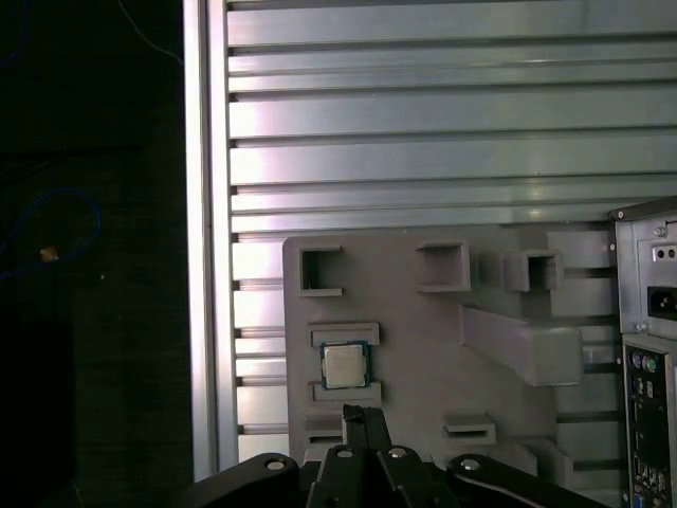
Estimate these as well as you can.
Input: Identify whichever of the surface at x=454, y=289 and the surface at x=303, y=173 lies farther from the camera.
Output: surface at x=303, y=173
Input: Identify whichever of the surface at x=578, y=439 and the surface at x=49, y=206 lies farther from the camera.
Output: surface at x=49, y=206
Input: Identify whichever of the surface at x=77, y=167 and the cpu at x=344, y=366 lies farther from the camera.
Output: surface at x=77, y=167
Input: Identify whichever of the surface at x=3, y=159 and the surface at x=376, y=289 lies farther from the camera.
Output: surface at x=3, y=159
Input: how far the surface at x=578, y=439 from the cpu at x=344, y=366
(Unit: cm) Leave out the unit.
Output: 20.6
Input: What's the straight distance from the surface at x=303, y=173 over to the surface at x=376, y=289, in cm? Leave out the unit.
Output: 11.5
